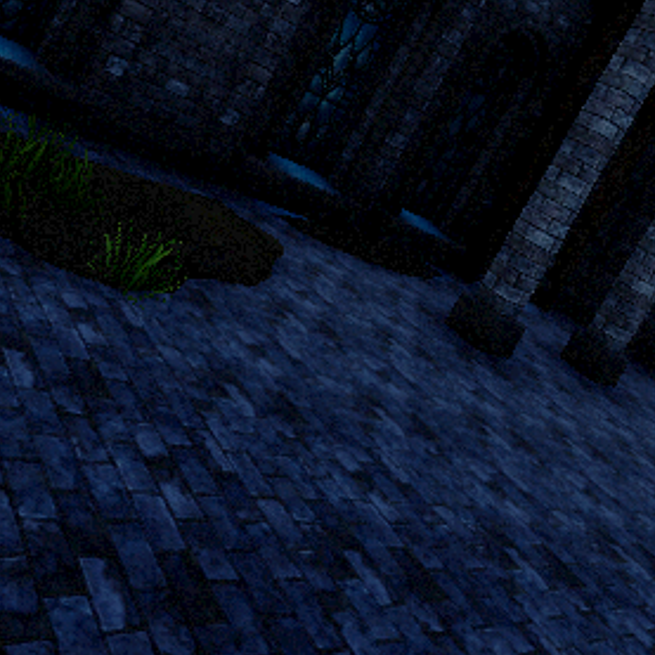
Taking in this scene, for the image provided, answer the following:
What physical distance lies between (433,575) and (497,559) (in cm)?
76

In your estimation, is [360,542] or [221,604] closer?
[221,604]

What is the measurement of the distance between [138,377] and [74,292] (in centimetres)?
100

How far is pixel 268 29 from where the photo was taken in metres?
9.98

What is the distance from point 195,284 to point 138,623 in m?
3.90

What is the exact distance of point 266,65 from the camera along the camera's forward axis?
10.3 meters

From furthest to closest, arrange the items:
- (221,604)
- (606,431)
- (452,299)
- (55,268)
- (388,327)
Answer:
(452,299) → (606,431) → (388,327) → (55,268) → (221,604)

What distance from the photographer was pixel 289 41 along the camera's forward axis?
10.2 m

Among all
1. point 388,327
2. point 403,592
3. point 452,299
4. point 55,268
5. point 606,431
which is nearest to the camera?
point 403,592

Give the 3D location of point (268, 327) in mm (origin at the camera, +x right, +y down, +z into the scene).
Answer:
(-510, -59, 6724)

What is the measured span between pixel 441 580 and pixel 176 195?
5265 mm

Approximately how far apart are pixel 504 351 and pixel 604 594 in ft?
16.6

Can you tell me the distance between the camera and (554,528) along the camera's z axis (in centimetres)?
605

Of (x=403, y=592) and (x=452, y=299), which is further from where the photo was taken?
(x=452, y=299)

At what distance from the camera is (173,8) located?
919cm

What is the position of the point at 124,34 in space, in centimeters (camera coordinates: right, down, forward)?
(-256, -369, 900)

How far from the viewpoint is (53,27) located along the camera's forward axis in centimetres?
857

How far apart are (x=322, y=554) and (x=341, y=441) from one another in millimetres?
1358

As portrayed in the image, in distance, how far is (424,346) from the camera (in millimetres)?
8825

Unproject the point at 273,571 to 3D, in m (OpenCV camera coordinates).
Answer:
(-0.25, 1.08, 3.84)

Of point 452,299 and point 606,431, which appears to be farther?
point 452,299

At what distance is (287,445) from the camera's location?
4998 mm

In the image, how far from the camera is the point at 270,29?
32.7 feet
